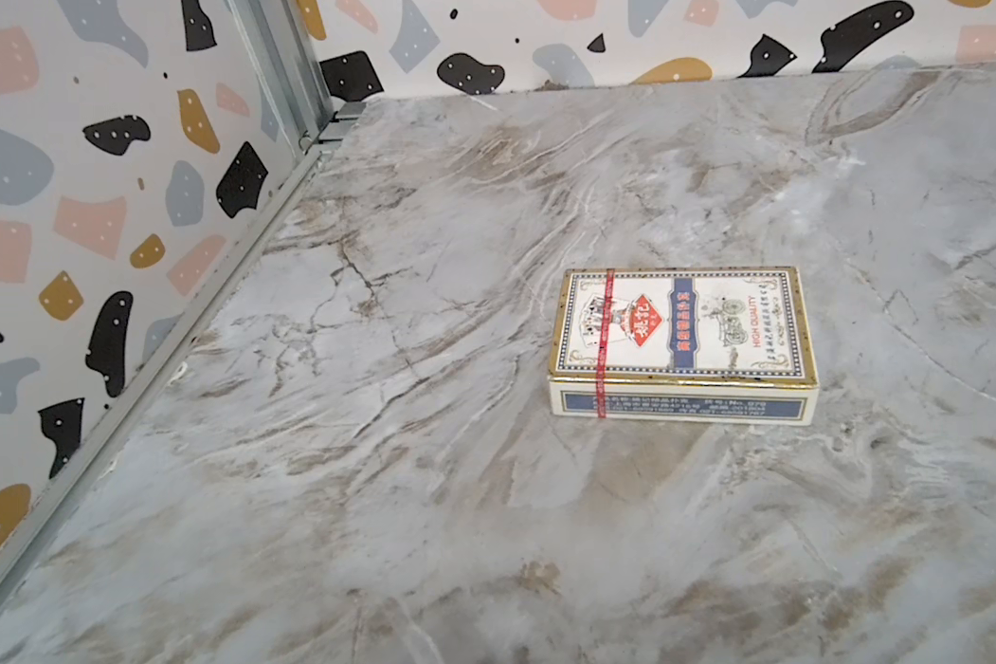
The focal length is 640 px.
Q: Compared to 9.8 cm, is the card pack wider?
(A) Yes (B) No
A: B
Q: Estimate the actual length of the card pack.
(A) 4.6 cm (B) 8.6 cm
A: B
